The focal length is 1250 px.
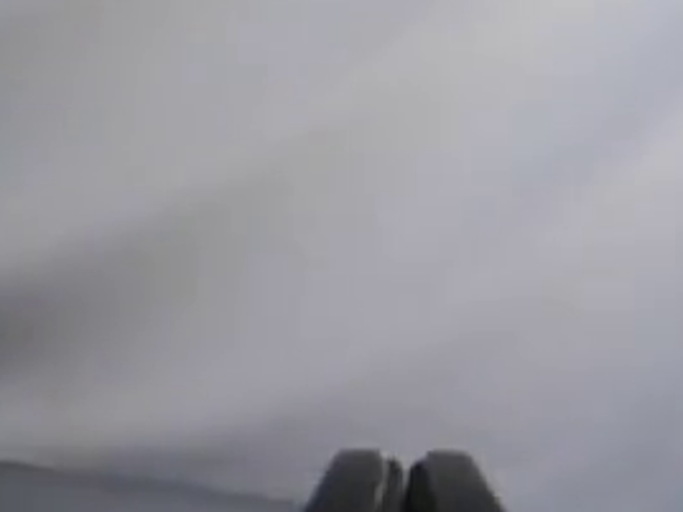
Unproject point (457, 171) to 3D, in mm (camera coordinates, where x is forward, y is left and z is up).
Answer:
(841, -78, 57)

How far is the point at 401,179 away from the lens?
0.859 metres

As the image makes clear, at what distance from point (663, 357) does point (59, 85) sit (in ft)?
1.517

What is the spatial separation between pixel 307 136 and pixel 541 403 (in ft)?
0.830

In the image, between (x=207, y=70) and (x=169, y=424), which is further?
(x=169, y=424)

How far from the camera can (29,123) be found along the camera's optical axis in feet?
3.039

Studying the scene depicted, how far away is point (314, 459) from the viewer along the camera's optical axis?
991mm

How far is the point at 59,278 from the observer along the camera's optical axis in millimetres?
983

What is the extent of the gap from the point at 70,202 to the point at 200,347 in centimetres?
15.0

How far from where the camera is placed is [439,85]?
81.5cm

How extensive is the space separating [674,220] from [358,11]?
0.243 m

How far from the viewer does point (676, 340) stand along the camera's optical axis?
83.0cm

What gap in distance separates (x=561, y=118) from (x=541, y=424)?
0.766 ft

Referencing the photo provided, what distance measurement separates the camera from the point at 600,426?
882 mm

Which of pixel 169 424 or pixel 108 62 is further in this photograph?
pixel 169 424

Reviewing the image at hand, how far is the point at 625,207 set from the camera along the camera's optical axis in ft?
2.647

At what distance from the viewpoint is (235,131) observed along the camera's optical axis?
87.8 centimetres

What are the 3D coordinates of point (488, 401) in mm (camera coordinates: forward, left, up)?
(910, -107, -106)

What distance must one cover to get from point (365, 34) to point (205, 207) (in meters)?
0.191

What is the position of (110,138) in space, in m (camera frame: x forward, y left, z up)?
(0.910, 0.165, 0.084)

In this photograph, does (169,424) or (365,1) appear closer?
(365,1)
